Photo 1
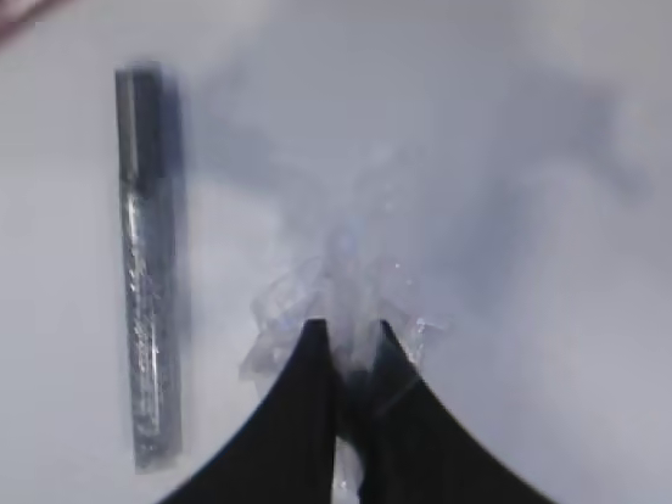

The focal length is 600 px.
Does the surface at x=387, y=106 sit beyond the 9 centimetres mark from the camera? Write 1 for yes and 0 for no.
1
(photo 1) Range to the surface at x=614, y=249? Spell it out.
Twenty-one centimetres.
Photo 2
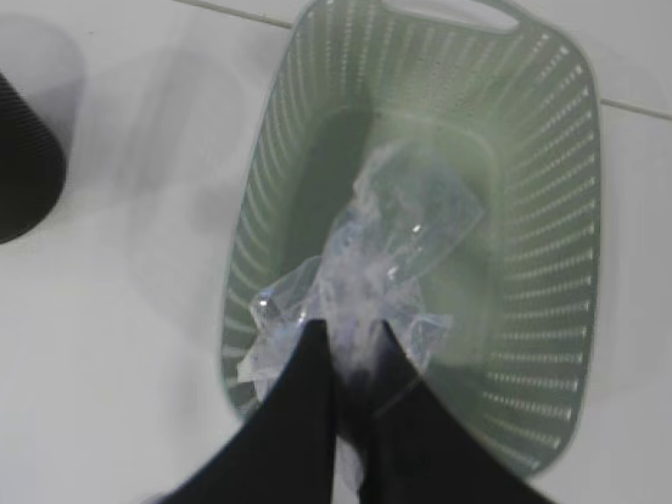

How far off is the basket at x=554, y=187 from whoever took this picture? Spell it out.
Twenty-nine centimetres.
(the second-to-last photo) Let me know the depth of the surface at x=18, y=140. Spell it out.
Nineteen centimetres.
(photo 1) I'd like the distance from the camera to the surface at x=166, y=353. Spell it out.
Twenty centimetres.
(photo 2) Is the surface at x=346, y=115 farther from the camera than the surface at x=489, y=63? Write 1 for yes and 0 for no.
1
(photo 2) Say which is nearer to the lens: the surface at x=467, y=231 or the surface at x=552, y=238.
The surface at x=552, y=238.
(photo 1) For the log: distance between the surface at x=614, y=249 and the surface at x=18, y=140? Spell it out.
Twenty centimetres.
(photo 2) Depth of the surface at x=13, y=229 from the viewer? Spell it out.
Thirty-two centimetres.
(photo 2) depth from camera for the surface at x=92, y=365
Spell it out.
Thirty-one centimetres.
